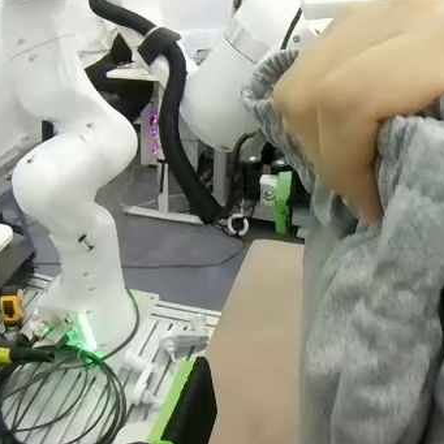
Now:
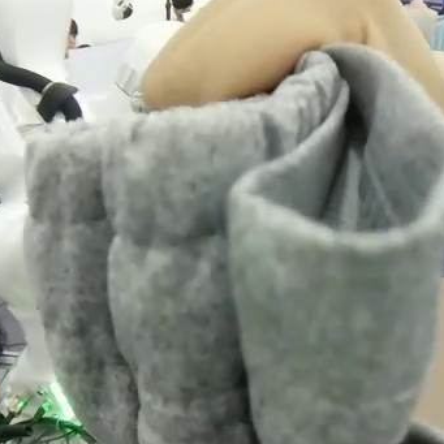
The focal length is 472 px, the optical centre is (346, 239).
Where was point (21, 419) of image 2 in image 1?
[44, 344]
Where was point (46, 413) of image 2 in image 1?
[69, 341]
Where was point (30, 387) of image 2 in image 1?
[58, 314]
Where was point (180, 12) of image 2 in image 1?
out of view
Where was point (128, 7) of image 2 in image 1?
out of view
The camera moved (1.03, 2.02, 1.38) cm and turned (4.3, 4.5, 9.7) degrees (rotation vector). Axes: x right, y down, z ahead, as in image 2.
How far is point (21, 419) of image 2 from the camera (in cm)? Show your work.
Same point in image 1: (44, 344)
Lens distortion: too large to triangulate
Estimated depth ≈ 59.7 cm
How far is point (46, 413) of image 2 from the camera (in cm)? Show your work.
Same point in image 1: (69, 341)
Lens distortion: too large to triangulate
Estimated depth ≈ 62.2 cm
